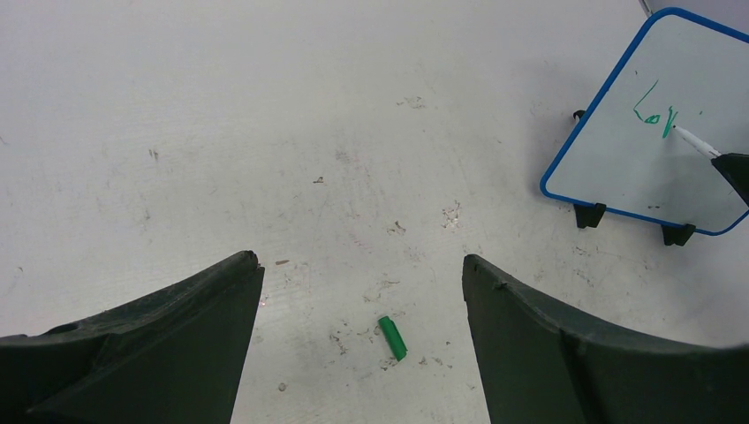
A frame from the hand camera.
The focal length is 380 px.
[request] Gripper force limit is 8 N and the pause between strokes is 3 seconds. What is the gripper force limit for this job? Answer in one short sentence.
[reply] The gripper force limit is 8 N.
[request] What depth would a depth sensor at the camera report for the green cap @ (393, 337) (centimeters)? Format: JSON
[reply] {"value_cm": 36.3}
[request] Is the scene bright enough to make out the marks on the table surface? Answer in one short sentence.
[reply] Yes, the light is bright enough to see the marks on the table clearly.
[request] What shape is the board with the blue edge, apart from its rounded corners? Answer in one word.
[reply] Rectangular
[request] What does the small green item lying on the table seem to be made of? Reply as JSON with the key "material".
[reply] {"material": "plastic"}
